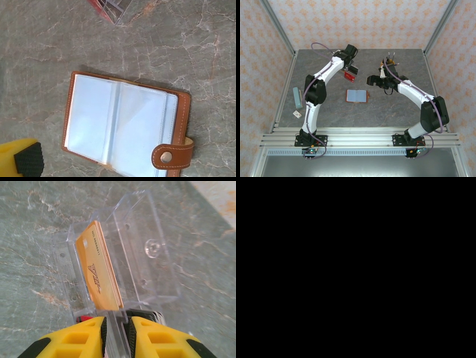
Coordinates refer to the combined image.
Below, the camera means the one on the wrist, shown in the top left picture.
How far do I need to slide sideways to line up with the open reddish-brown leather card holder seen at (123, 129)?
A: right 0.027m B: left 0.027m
B
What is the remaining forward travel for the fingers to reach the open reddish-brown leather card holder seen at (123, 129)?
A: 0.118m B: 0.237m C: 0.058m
A
